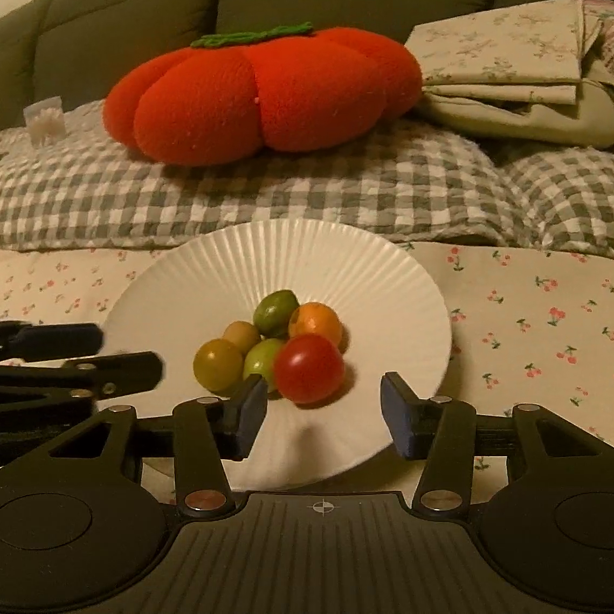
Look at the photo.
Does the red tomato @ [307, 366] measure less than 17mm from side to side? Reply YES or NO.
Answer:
NO
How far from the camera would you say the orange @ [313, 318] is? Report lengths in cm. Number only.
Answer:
23.0
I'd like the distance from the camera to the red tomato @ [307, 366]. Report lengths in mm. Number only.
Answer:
198
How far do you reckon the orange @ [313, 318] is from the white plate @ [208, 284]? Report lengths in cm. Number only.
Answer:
9.2
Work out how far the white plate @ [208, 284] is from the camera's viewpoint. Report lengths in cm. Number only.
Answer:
27.8
